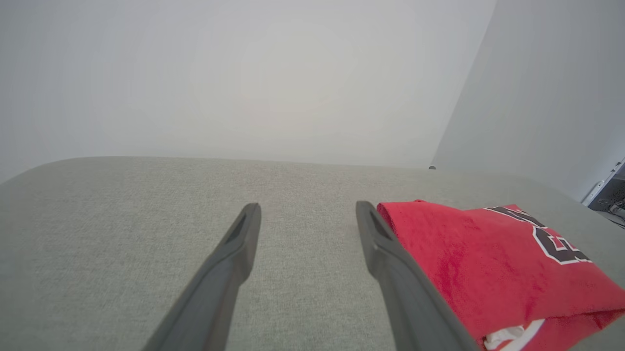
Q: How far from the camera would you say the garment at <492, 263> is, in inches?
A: 8.2
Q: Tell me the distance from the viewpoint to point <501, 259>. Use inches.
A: 8.3
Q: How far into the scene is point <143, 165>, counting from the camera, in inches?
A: 15.5
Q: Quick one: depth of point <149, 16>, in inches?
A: 18.8
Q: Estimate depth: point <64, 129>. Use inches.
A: 21.4
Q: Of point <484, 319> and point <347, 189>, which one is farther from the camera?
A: point <347, 189>
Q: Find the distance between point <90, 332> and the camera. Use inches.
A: 6.6
